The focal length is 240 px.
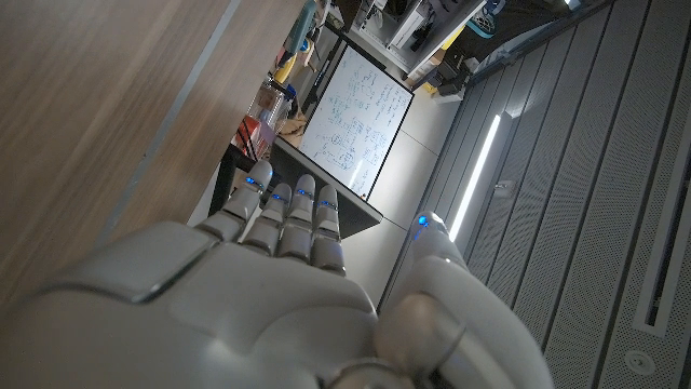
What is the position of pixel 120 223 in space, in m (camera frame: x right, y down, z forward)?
(-0.245, 0.023, 0.266)

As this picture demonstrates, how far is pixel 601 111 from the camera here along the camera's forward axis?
1.436 metres

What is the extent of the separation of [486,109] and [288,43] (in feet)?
7.894

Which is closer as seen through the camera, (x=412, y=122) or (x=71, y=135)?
(x=71, y=135)

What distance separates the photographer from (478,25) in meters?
1.944

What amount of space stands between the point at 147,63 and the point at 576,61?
2562 mm

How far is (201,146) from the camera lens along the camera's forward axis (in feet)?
1.247

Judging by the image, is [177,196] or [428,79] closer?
[177,196]

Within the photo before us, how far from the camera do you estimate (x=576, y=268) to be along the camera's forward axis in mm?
1211

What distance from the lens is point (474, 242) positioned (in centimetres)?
181.2

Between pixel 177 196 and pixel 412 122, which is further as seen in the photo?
pixel 412 122

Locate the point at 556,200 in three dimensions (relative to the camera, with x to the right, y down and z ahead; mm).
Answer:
(1296, 1, 1436)

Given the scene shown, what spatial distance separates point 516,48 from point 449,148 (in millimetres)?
999

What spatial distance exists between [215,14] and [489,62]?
3.030 metres

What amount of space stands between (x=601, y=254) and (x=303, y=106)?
209.7 cm

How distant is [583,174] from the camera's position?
4.509 feet

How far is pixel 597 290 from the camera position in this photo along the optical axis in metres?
1.105

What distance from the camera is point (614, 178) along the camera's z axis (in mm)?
1235

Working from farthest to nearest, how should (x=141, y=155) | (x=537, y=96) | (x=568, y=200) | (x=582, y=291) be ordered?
(x=537, y=96), (x=568, y=200), (x=582, y=291), (x=141, y=155)

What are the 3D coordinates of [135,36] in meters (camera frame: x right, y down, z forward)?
(-0.150, -0.111, 0.175)

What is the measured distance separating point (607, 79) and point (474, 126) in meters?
0.977

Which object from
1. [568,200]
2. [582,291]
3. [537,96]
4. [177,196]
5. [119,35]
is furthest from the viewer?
[537,96]

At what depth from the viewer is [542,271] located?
1336mm
